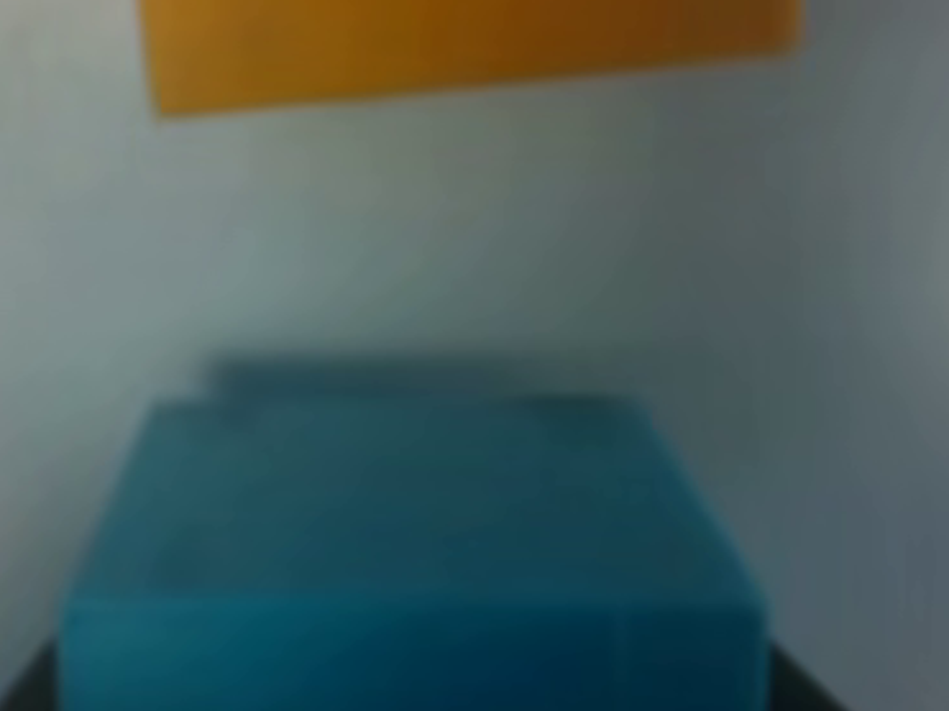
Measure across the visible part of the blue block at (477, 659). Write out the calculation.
Physical size ≈ 4.6 cm
Endpoints: (60, 659), (766, 659)
Size in pixels = 766 - 60 = 706 px
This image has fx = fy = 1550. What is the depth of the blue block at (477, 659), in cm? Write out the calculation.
Depth = focal length · physical size / size in pixels = 1550 · 4.6 / 706 = 10.1 cm
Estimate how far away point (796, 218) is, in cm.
14.2
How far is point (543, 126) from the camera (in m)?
0.137
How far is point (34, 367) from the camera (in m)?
0.138
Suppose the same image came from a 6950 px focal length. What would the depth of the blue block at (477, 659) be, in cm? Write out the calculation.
Depth = focal length · physical size / size in pixels = 6950 · 4.6 / 706 = 45.3 cm
